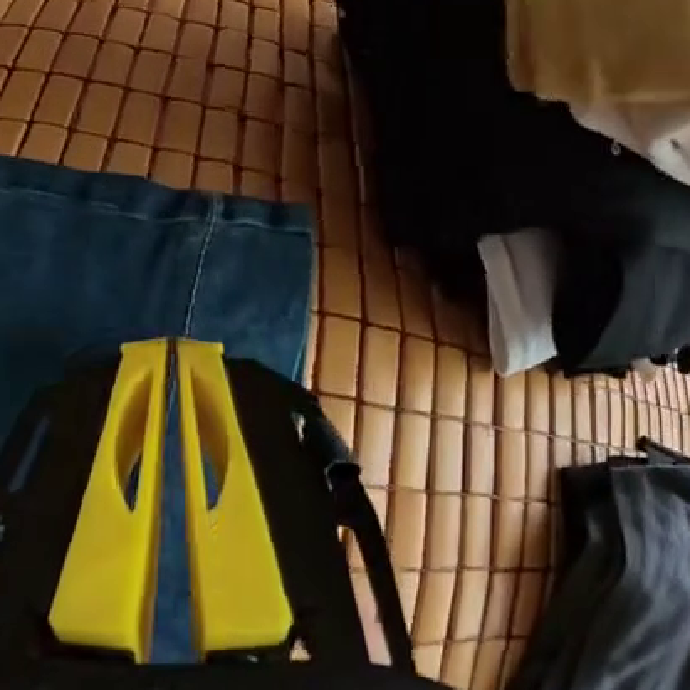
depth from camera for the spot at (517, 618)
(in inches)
About 9.9 in.

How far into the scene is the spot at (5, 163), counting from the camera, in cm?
About 17.7 cm.

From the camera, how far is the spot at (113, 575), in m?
About 0.058 m.

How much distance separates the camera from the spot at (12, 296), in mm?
About 166 mm.

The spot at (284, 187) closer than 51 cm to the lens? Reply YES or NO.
YES.

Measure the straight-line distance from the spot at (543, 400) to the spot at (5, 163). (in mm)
About 335 mm.

